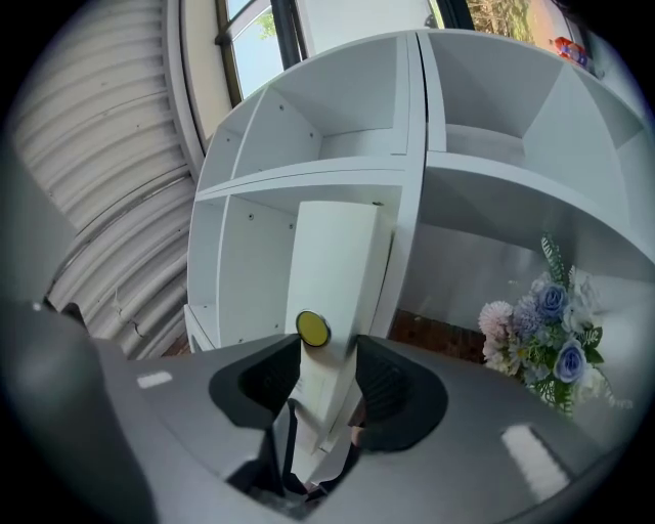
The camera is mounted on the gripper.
The single round yellow sticker at 312,328 is how far from the camera (millimeters)? No need to be exact. Tell me briefly.
Answer: Roughly 98 mm from the viewpoint.
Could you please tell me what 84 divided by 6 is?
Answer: 84 divided by 6 is 14.
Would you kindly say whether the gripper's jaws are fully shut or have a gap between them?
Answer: A gap between them
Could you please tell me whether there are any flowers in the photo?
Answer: Yes, there are.
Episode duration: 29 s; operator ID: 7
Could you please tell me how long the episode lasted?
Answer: 29 seconds
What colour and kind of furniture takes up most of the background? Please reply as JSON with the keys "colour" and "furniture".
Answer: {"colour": "white", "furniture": "shelving unit"}
